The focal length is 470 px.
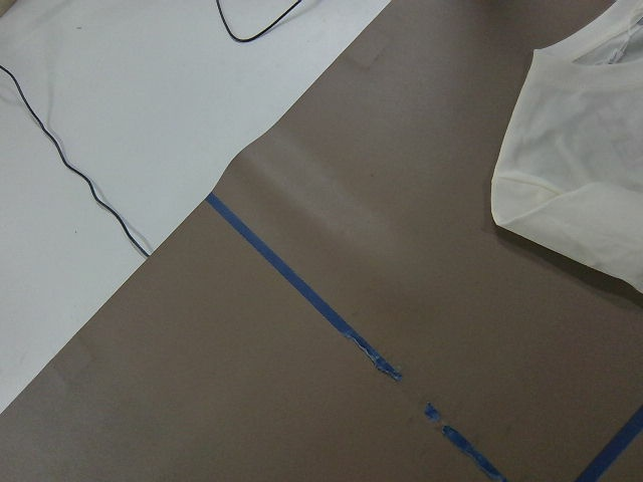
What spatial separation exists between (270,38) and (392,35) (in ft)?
0.742

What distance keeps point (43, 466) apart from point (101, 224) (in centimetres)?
29.7

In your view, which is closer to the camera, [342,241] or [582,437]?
[582,437]

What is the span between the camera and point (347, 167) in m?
0.446

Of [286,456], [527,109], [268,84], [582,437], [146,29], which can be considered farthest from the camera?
[146,29]

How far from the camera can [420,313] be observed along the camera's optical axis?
15.58 inches

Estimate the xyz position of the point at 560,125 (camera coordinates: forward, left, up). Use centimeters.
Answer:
(40.9, -20.8, 10.4)

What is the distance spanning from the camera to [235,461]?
40.1 centimetres

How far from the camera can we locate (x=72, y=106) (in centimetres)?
68.7

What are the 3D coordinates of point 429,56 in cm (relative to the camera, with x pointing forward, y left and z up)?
(45.5, -10.5, 18.2)

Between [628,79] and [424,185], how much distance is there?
197 mm

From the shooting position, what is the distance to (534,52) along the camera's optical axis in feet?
1.411

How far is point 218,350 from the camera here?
16.90 inches

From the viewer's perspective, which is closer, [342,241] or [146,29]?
[342,241]

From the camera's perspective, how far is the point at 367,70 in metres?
0.467

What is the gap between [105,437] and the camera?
434 mm

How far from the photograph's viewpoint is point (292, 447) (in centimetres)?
39.3

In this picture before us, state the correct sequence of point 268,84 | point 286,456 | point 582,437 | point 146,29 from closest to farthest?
point 582,437 → point 286,456 → point 268,84 → point 146,29

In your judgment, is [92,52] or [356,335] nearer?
[356,335]

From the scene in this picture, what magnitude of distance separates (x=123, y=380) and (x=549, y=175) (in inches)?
16.91

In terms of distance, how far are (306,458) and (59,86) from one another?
647mm

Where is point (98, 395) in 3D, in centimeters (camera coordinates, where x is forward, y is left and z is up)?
(44.7, 21.3, -14.5)

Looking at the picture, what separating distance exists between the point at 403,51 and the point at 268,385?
0.344 m
